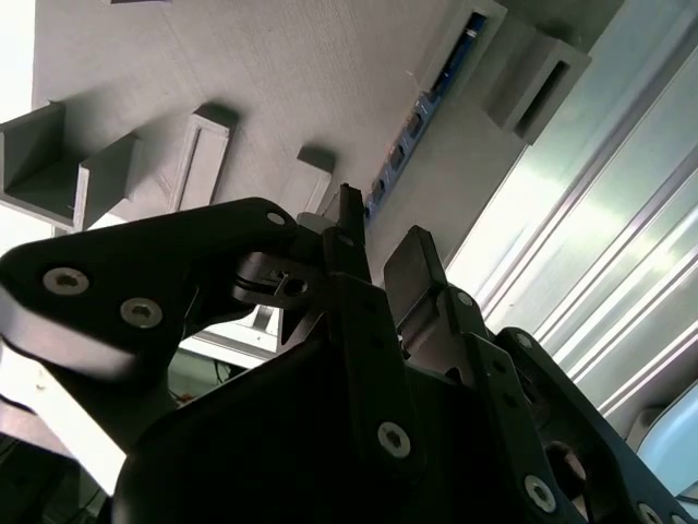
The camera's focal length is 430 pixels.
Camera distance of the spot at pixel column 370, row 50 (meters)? The camera is 0.17 meters from the spot at pixel column 370, row 50.
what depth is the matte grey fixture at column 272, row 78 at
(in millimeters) Its depth is about 179 millimeters.
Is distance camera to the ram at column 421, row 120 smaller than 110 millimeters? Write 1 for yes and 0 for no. 0
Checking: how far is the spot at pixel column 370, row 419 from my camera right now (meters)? I'd estimate 0.06 meters.
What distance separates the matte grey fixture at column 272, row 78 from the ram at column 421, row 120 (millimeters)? Close to 65 millimeters.
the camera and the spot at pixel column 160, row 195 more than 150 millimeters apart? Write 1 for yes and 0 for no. 1
